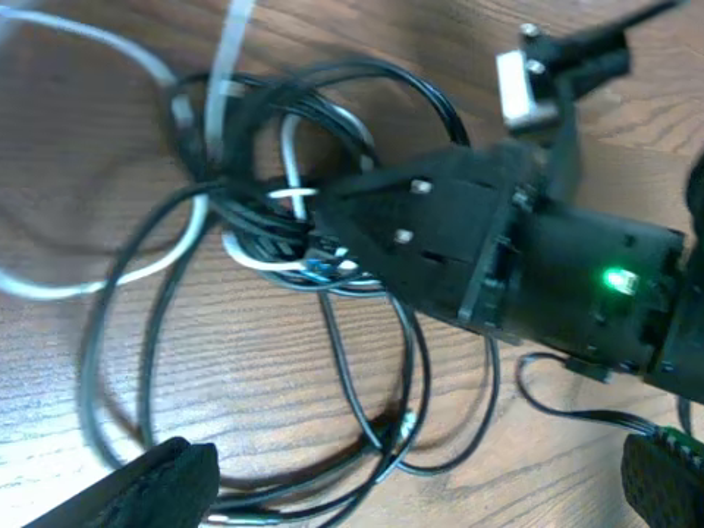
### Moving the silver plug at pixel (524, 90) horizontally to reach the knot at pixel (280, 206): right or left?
Left.

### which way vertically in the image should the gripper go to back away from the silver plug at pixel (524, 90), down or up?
Down.

